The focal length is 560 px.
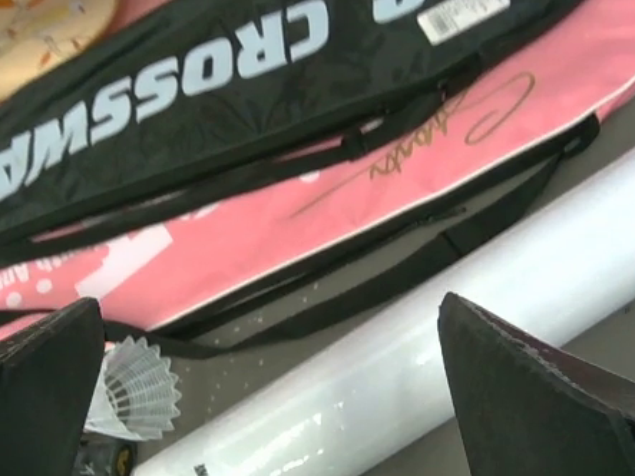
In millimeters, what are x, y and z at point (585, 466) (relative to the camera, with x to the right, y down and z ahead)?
(38, 33, 82)

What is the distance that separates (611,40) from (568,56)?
0.028m

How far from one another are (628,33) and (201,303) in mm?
339

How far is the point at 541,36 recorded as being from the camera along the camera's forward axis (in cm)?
40.1

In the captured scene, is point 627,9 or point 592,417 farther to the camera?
point 627,9

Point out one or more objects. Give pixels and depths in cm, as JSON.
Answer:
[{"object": "pink bag", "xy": [546, 99], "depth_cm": 37.7}, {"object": "white tube", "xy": [387, 377], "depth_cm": 28.0}, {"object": "black bag", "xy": [230, 70], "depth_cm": 45.2}, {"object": "small white label", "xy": [457, 16], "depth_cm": 41.6}]

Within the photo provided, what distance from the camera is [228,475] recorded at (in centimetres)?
27.1

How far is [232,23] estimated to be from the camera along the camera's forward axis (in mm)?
468

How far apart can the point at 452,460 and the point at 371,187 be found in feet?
0.582

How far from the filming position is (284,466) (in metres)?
0.272

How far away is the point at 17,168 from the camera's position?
0.463 metres

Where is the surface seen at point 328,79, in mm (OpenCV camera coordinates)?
(8, -120, 424)

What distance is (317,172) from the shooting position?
405mm

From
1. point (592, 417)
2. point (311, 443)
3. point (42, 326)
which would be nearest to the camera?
point (592, 417)

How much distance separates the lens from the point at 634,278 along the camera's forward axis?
28.4 cm

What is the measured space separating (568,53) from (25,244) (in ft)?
1.400

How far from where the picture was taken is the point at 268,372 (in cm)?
35.8

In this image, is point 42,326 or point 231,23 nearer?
point 42,326
